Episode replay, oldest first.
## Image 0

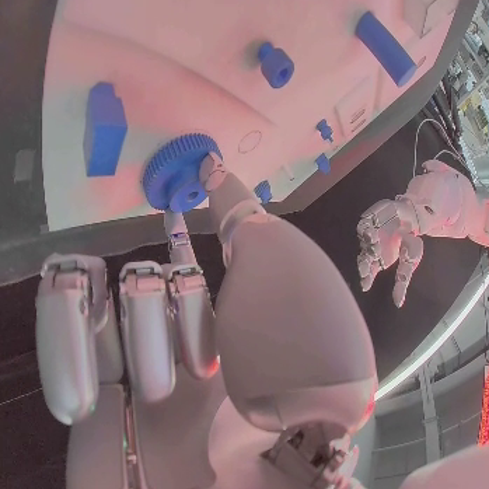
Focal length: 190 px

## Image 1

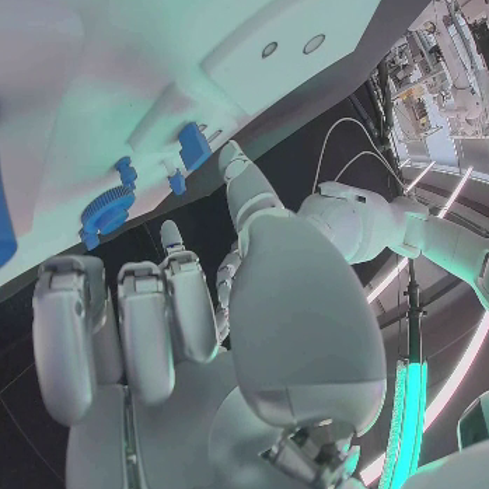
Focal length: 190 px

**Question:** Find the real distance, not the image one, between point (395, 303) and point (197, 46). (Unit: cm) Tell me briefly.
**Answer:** Roughly 370.1 centimeters.

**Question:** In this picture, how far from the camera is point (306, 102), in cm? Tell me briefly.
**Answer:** Roughly 31.5 centimeters from the viewpoint.

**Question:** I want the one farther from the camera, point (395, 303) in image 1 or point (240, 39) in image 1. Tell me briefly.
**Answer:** Point (395, 303) in image 1 is the more distant one.

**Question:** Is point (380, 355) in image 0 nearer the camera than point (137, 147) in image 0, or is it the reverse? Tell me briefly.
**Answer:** Looks like point (137, 147) in image 0.

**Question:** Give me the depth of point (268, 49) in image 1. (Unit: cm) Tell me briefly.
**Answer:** Roughly 10.1 centimeters.

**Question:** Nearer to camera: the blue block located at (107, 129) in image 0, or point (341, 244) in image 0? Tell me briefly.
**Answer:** The blue block located at (107, 129) in image 0 is nearer the lens.

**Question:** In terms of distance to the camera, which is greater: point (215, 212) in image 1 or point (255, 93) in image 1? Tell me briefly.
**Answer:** Point (215, 212) in image 1 sits farther back.

